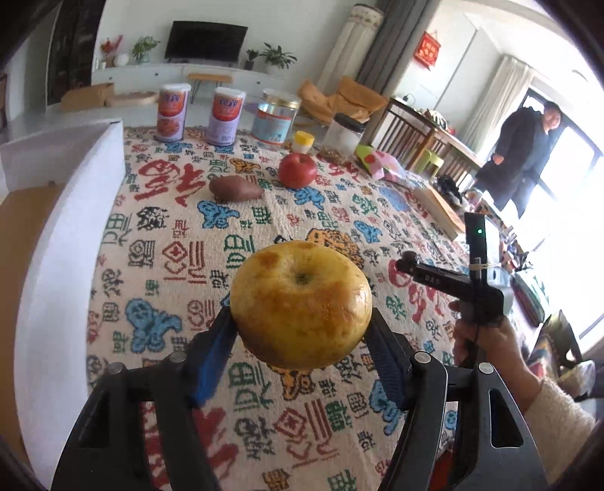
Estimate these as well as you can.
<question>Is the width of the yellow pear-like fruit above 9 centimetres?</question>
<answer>no</answer>
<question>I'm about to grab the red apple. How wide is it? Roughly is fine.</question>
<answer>7 centimetres</answer>
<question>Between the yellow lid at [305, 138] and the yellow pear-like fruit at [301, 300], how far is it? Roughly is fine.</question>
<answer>49 centimetres</answer>
